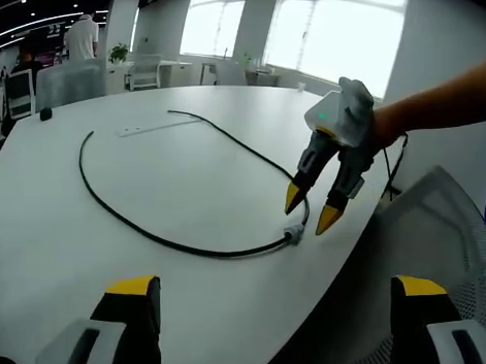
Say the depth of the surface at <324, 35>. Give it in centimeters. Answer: 215.4
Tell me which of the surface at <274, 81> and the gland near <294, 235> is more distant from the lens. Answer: surface at <274, 81>
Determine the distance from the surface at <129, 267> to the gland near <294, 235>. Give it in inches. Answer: 8.9
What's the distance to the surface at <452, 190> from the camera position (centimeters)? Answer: 21.2
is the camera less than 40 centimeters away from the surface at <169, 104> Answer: no
